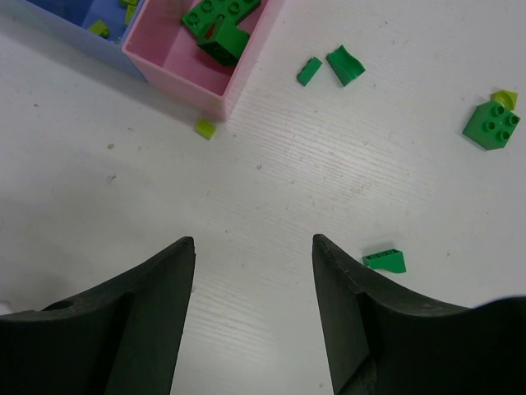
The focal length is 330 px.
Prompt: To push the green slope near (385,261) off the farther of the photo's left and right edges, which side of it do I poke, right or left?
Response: Right

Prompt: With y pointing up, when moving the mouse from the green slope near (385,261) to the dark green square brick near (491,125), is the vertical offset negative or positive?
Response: Positive

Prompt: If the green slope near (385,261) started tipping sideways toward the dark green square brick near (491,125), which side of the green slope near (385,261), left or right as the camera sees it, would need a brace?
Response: Right

